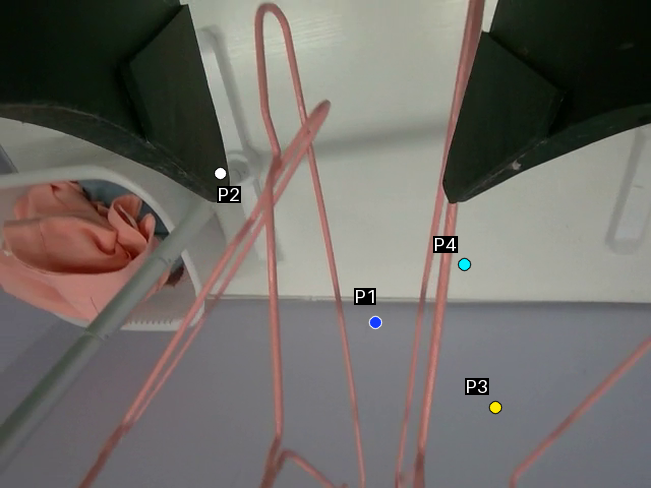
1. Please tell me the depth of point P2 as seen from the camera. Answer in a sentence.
Its depth is about 0.141 m.
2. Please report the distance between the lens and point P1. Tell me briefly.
0.669 m from the camera.
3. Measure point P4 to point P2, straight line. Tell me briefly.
0.550 m or so.
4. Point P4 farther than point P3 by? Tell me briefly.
0.111 m.
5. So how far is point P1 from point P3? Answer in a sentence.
It comes to 0.221 m.
